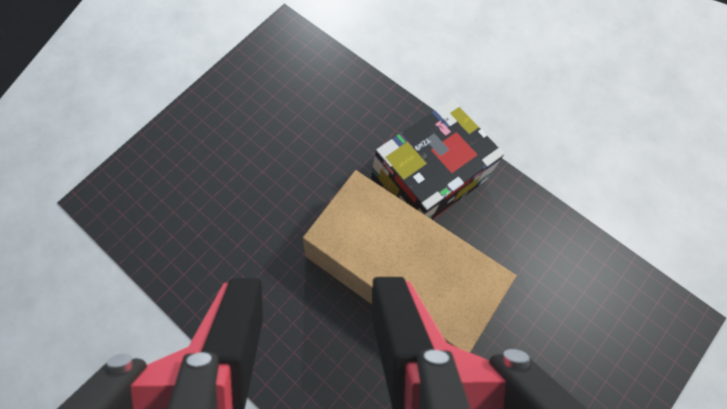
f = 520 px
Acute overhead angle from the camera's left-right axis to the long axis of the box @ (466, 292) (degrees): 35°
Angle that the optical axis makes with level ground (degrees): 69°
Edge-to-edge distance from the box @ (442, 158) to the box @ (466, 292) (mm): 5 millimeters
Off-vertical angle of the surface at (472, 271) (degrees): 90°
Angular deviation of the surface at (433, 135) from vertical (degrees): 90°
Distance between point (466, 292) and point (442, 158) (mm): 133 millimeters
